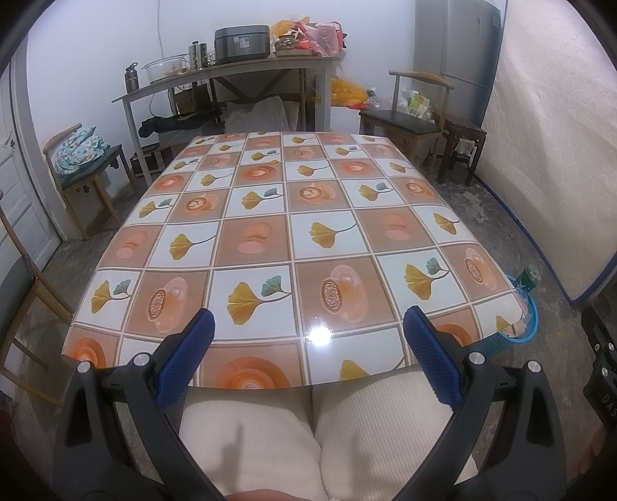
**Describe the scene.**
A room with white walls and a grey floor is seen from above a large surface covered in a glossy checked pattern of leaves and brown squares. Behind it, a grey table holds a rice cooker, containers and plastic bags, and wooden chairs stand around the room. Two black gripper fingers with blue pads reach in from the bottom.

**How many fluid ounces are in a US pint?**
There are 16 US fluid ounces in a US pint.

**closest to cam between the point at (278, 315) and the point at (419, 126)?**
the point at (278, 315)

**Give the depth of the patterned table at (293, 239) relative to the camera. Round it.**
about 0.30 meters

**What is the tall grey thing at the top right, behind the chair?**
Apparently a fridge

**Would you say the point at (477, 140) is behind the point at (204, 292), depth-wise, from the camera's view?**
yes

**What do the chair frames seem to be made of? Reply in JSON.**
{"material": "wood"}

